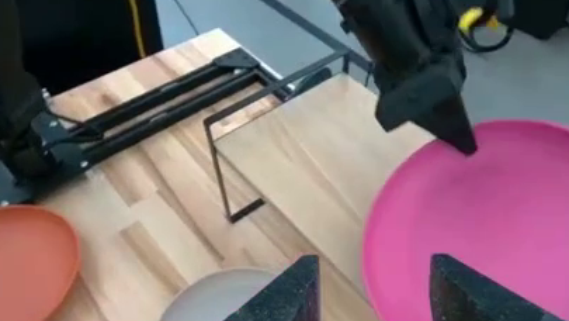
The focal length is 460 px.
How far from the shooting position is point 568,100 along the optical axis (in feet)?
6.705

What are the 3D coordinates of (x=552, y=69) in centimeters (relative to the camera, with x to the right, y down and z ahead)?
(136.8, -46.5, 220.8)

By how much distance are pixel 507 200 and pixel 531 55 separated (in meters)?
2.293

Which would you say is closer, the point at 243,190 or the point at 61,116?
the point at 243,190

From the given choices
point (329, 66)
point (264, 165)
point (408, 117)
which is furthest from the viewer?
point (329, 66)

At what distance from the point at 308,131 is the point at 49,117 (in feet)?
1.395

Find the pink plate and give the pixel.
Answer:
(507, 241)

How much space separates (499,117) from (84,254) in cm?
187.4

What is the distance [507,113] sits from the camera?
6.577 ft

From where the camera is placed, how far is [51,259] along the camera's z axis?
594mm

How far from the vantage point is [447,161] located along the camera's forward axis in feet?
1.310

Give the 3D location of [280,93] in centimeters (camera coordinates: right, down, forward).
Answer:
(-0.4, -11.2, 78.8)

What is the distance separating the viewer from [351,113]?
0.552 m

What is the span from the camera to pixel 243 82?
81.6 cm

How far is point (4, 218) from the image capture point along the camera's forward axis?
630 mm

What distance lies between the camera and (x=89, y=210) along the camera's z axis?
2.157 feet

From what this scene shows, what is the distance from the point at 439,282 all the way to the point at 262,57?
2.380 meters

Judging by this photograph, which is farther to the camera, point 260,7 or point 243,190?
point 260,7
